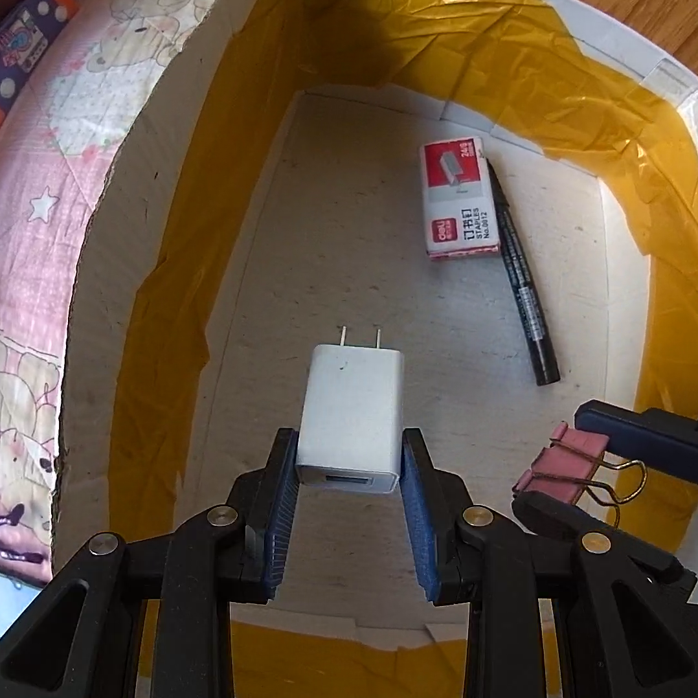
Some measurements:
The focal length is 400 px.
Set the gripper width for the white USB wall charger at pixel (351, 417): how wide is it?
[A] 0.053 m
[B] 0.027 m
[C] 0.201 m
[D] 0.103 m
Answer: B
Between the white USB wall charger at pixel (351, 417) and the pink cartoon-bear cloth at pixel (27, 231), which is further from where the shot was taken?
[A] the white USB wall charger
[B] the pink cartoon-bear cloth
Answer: B
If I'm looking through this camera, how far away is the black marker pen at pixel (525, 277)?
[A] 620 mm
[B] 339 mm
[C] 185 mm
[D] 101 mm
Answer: C
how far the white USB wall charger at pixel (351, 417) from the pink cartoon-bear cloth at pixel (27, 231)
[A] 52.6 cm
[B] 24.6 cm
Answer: B
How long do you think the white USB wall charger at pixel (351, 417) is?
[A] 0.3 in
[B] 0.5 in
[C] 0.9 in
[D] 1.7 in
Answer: D
